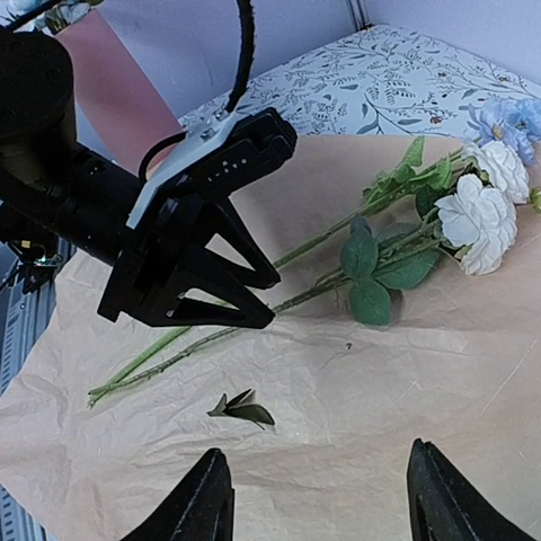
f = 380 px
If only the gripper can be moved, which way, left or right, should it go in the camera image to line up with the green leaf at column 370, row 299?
right
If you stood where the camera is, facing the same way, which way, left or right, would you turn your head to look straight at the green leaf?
right
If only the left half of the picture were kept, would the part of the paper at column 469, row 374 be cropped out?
yes
